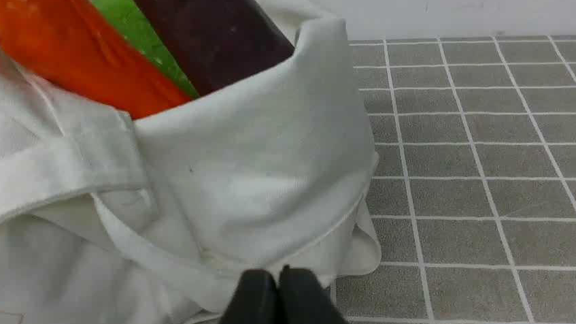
[request] Roughly how far is the bag at <230, 171> from point <537, 137> in the actual scene in centimetres? Round it.
[reply] 30 cm.
[request] Now find how far point <139, 143> is from point <158, 158>. In centimetres, please. Round it.
[reply] 1 cm.
[request] what depth is the bag at <230, 171> at
In centimetres, please. Round it.
[reply] 26 cm.
[request] Estimate the camera's range to point <537, 137>. In centimetres, please. Round it.
[reply] 47 cm.
[request] What is the true 3D distance from point <218, 272> to point <415, 133> in centimetres? Round it.
[reply] 26 cm.
[request] If I'm looking through this camera, how far away is point <218, 272> in centimetres? Round it.
[reply] 27 cm.
[request] Of point <415, 133> and point <158, 158>, which is a longer way from the camera?
[reply] Point <415, 133>.
[request] What's nearer the camera in this picture, point <139, 143> or point <444, 145>?
[reply] Point <139, 143>.
